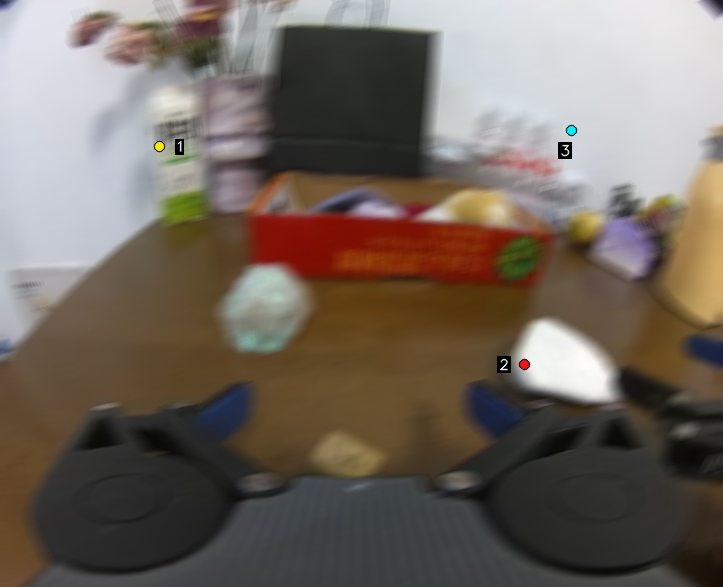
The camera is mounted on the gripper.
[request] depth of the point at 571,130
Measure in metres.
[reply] 0.571m.
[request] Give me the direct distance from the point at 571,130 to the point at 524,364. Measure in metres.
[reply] 0.671m.
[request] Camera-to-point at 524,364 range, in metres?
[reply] 0.199m.
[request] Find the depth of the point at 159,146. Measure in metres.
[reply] 0.414m.
